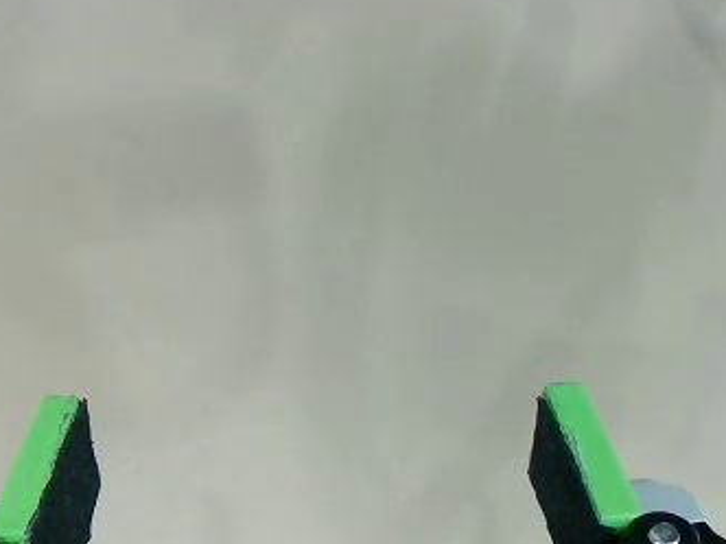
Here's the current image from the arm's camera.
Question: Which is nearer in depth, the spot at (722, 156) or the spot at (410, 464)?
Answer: the spot at (410, 464)

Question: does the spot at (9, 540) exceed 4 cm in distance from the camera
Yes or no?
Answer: yes

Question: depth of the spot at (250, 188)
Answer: roughly 25.7 cm

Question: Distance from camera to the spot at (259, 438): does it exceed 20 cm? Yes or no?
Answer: yes

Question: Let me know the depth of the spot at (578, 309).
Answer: roughly 31.2 cm

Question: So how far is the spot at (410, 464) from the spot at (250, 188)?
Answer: roughly 11.7 cm

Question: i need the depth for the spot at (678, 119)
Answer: roughly 32.6 cm

